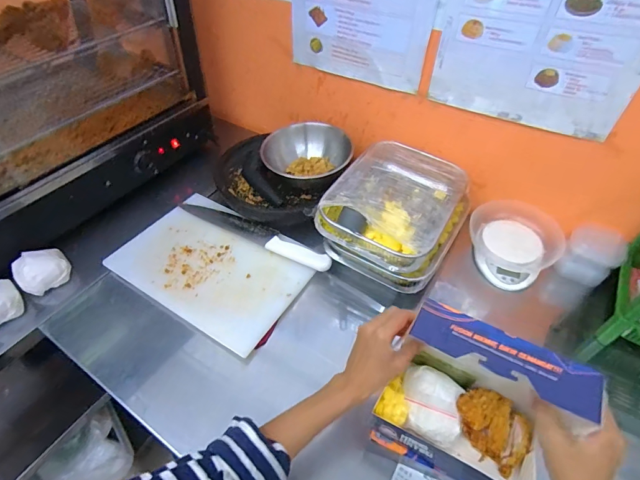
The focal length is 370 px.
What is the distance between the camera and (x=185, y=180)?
901 mm

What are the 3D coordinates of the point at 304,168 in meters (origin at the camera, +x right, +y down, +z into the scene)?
(-0.037, -0.162, 0.834)

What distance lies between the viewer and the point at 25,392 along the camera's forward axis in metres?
0.998

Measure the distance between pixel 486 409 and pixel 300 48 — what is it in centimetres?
72.7

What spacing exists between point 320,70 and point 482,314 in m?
0.636

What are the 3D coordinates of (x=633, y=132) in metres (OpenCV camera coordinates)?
(0.516, -0.177, 0.640)

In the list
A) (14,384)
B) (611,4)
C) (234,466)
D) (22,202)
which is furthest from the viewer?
(14,384)

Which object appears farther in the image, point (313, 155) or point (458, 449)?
point (313, 155)

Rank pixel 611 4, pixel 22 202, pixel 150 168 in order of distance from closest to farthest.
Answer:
pixel 611 4, pixel 22 202, pixel 150 168

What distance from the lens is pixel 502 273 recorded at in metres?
0.717

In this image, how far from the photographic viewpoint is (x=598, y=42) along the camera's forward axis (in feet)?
1.790

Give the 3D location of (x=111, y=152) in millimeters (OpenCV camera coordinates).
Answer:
(-434, -182, 747)

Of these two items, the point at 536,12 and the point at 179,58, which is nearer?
the point at 536,12

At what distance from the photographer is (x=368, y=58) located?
0.719 metres

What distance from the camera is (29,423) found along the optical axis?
997 mm

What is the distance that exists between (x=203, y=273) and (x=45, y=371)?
74.9cm

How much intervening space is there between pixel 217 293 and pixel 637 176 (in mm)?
742

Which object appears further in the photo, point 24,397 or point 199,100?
point 24,397

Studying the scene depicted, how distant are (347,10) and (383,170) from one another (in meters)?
0.300

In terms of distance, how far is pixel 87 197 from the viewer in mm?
731

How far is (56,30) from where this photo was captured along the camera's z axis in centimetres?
61.1

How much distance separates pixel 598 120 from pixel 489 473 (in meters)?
0.536

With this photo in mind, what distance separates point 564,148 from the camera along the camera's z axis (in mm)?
707
